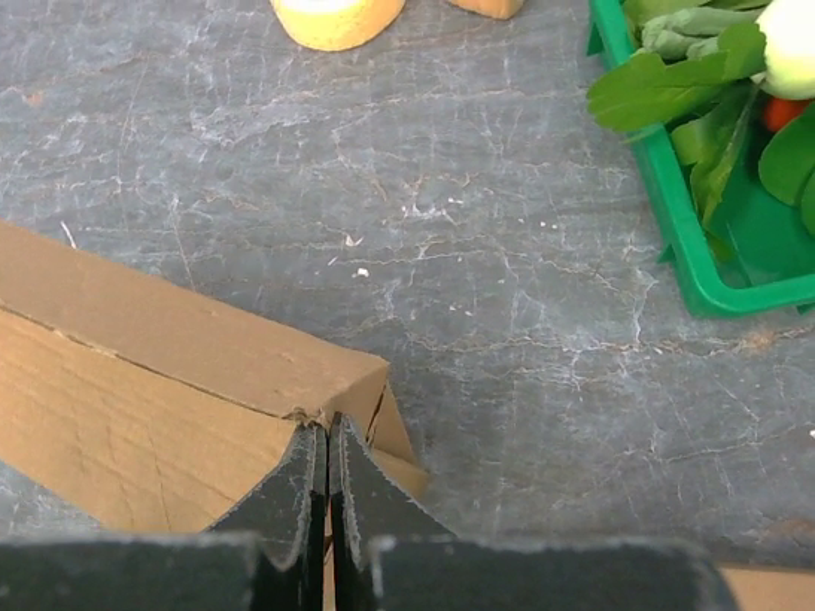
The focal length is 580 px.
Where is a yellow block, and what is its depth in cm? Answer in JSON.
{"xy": [330, 26], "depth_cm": 41.2}
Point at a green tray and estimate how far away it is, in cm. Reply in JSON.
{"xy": [760, 271], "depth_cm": 32.2}
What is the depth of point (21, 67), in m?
0.52
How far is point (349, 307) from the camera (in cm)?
38.5
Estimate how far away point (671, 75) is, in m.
0.24
